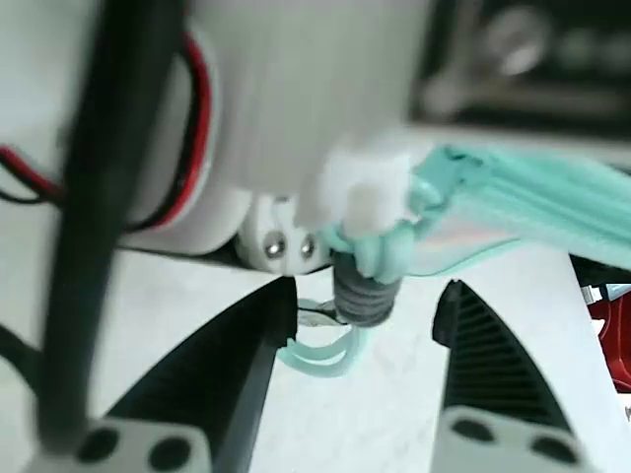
the surface at 24,332 depth estimate (millimeters): 220
the surface at 45,209 range from camera (millimeters): 234
farthest of the surface at 576,387 and the surface at 142,402: surface at 576,387
the surface at 466,329 depth value (millimeters): 109
depth reading for the surface at 249,404 (millimeters): 96
